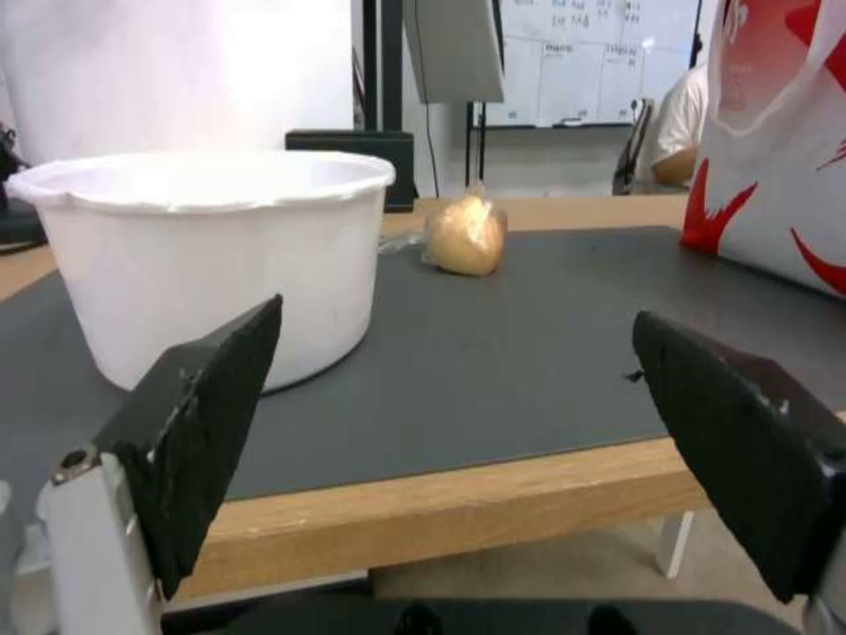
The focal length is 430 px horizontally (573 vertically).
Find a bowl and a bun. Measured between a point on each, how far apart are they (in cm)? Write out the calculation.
Bowl: at (202, 256), depth ≈ 21.0 cm
Bun: at (463, 234), depth ≈ 41.7 cm
Difference in the image plane ≈ 15.4 cm
Depth difference = 41.7 − 21.0 = 20.7 cm
Total distance = √(difference in the image plane² + depth difference²) = √(15.4² + 20.7²) = 25.8 cm
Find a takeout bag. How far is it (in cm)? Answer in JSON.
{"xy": [775, 177], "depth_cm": 40.9}
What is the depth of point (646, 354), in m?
0.115
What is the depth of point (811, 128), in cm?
37.1
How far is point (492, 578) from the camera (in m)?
1.138
